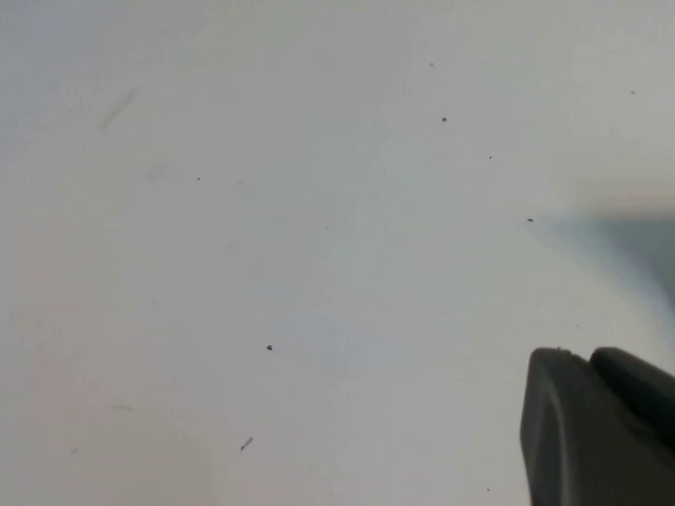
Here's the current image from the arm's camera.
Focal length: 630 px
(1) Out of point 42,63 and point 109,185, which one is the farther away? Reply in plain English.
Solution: Point 42,63, by depth.
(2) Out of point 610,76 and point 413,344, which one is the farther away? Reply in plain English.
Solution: Farther: point 610,76
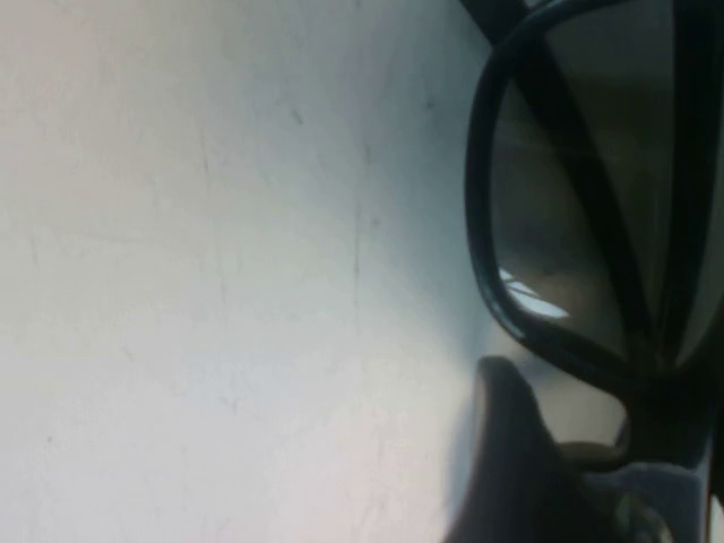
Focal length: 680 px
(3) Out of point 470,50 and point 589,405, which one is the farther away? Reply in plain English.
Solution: Point 589,405, by depth.
